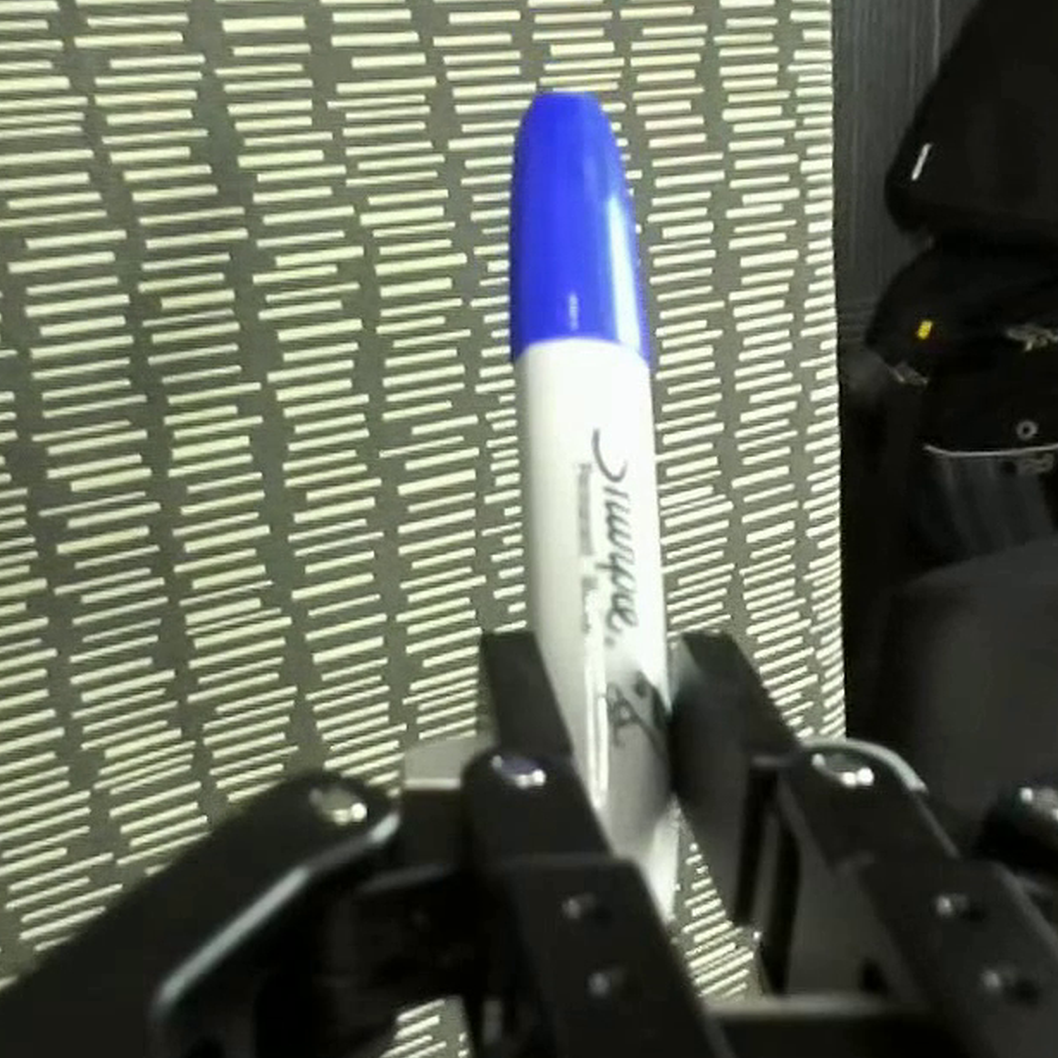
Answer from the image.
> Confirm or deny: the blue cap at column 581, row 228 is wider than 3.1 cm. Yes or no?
no
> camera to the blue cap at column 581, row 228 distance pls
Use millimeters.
192 mm
